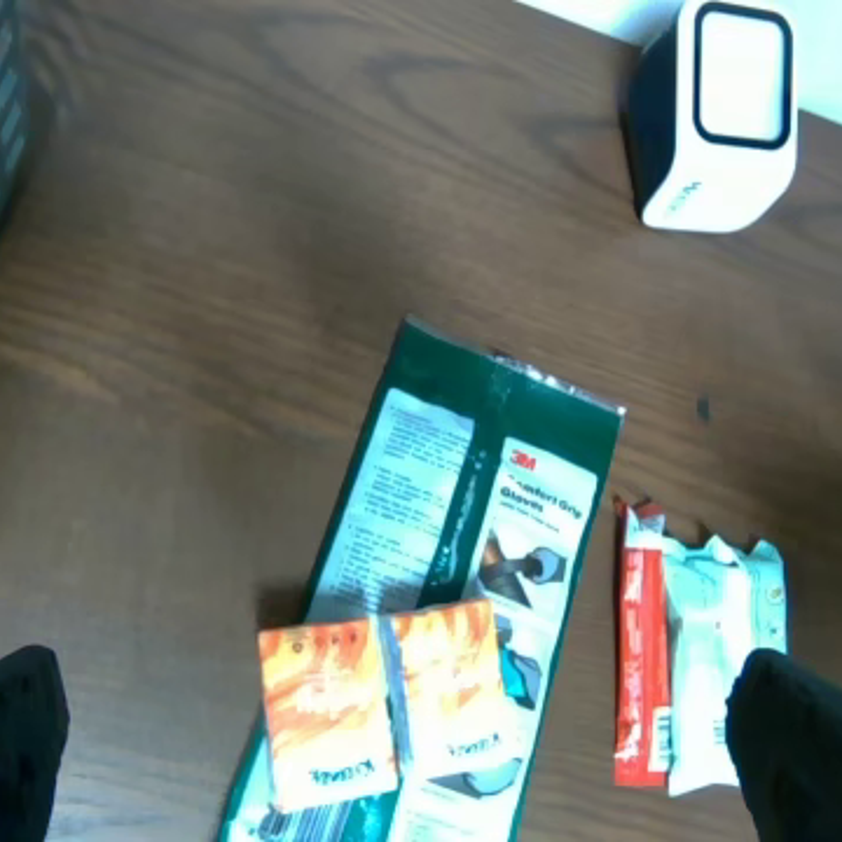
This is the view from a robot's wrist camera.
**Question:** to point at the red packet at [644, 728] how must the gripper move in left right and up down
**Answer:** right by 132 millimeters, down by 246 millimeters

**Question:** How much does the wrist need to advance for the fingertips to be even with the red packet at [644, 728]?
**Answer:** 214 millimeters

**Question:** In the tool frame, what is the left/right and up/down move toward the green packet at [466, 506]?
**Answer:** right by 39 millimeters, down by 146 millimeters

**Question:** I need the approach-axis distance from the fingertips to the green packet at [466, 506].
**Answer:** 274 millimeters

